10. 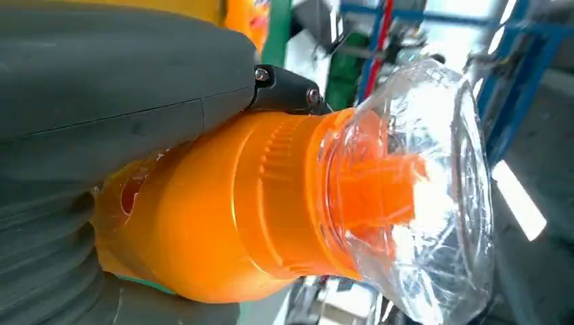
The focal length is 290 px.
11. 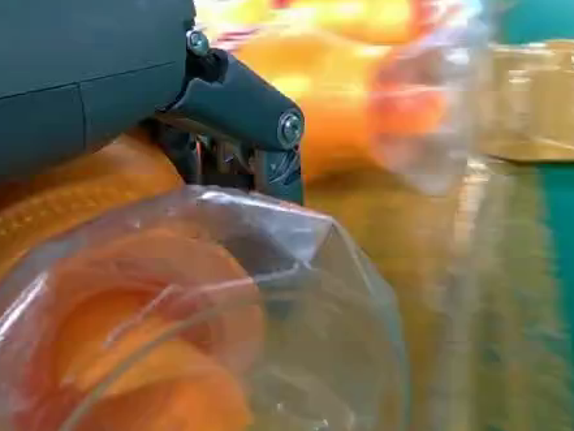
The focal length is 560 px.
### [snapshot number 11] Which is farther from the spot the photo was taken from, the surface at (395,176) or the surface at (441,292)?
surface at (395,176)

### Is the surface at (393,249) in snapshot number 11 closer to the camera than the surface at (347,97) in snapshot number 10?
yep

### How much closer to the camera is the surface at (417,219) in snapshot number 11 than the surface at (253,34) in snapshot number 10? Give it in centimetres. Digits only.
24.2

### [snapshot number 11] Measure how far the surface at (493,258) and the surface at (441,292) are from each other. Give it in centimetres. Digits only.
2.4

